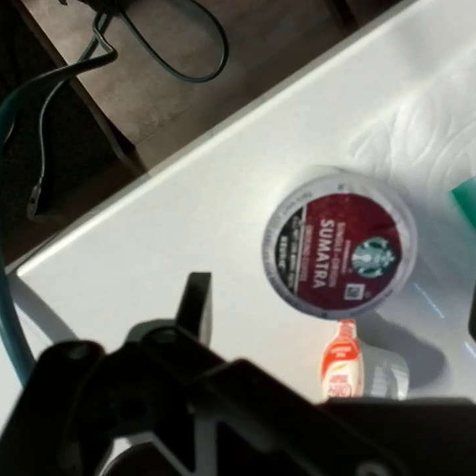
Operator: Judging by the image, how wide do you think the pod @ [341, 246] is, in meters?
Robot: 0.050 meters
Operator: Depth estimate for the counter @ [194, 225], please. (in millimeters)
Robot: 197 millimeters
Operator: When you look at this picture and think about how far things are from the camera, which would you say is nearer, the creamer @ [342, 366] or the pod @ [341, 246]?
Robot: the pod
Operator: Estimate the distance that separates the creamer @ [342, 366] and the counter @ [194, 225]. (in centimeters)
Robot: 8.5 centimeters
